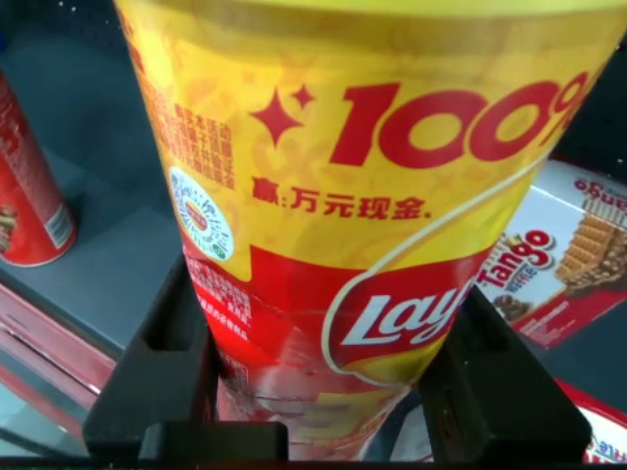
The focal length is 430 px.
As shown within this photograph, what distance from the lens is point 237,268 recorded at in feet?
0.20

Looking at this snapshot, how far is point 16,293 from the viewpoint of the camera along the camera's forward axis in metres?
0.33

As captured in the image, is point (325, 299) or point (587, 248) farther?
point (587, 248)

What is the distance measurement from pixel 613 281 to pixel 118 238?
0.38 m

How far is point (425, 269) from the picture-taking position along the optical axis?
61 mm

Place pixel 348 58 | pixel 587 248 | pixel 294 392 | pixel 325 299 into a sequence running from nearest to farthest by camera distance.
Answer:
pixel 348 58
pixel 325 299
pixel 294 392
pixel 587 248

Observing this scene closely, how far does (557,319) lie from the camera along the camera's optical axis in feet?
1.13

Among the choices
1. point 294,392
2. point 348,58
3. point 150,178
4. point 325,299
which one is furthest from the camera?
point 150,178

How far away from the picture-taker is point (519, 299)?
0.35m

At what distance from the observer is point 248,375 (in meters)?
0.08

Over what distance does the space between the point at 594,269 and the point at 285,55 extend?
1.055 ft

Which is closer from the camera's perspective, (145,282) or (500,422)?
(500,422)

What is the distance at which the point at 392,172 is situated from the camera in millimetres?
48

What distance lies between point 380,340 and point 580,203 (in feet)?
0.86

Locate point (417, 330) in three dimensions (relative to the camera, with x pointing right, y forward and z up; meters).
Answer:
(0.017, 0.073, -0.016)

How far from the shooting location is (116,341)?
1.020 ft

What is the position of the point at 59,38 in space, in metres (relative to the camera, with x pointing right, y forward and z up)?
(-0.330, 0.531, 0.256)

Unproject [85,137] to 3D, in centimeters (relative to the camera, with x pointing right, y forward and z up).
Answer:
(-24.1, 43.6, 10.3)

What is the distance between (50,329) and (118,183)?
15.2 cm

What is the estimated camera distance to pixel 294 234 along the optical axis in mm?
54

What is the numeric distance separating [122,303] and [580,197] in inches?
13.04

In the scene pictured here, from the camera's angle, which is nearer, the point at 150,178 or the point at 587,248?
the point at 587,248
